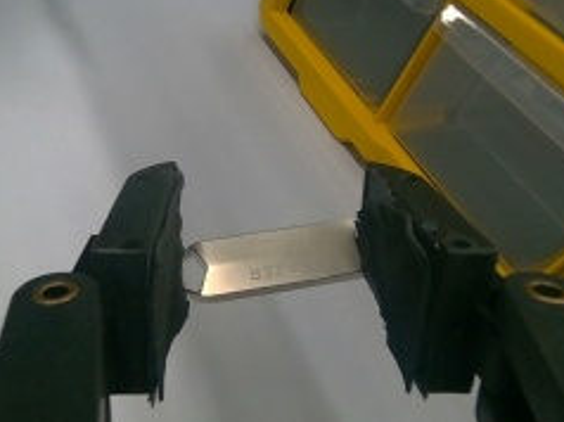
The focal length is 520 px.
From the image, estimate how long the flat metal blade at column 273, row 257 really is. Answer in a sentence.
Answer:
The longest measurement of the flat metal blade at column 273, row 257 is around 1.3 inches.
